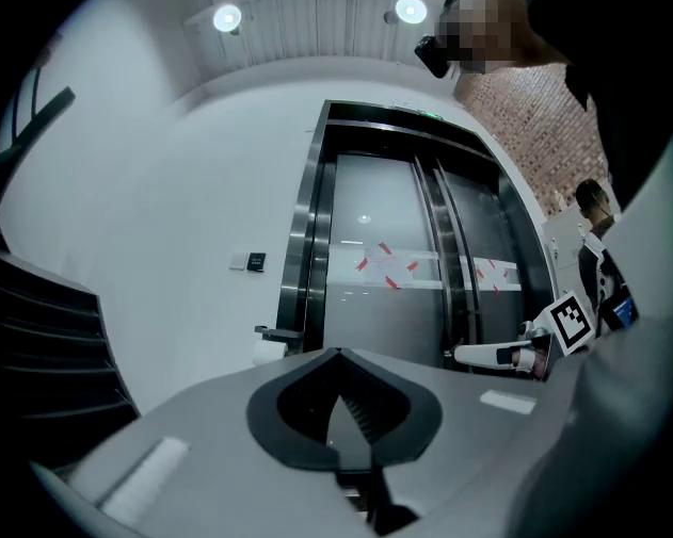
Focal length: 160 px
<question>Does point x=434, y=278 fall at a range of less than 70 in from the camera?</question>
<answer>yes</answer>
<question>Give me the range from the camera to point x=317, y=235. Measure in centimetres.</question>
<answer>96 cm</answer>
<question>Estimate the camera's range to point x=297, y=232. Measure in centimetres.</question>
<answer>73 cm</answer>
